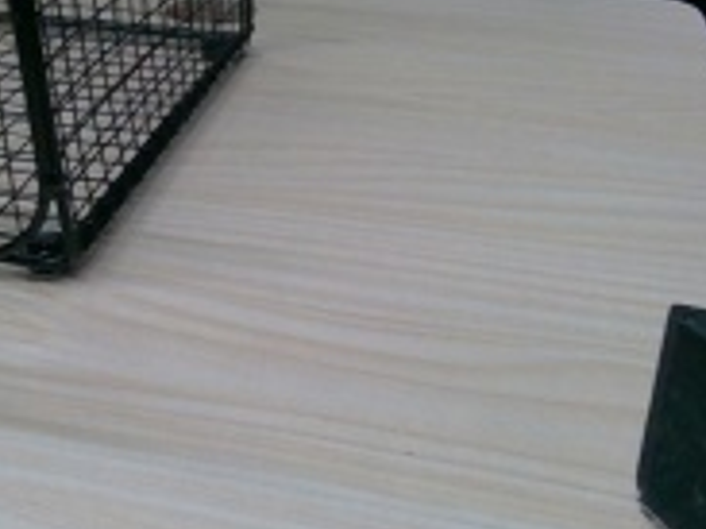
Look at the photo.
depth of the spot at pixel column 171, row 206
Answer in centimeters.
29.2 cm
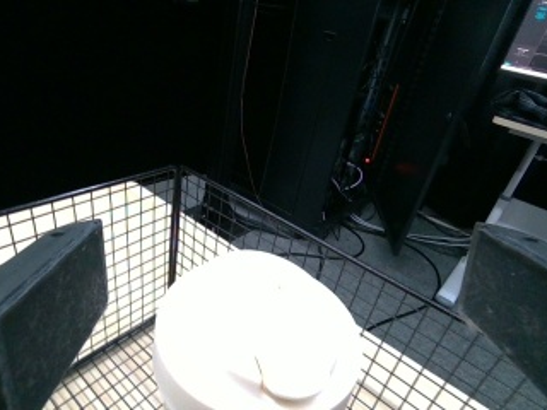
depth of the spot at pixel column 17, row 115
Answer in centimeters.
98.2 cm
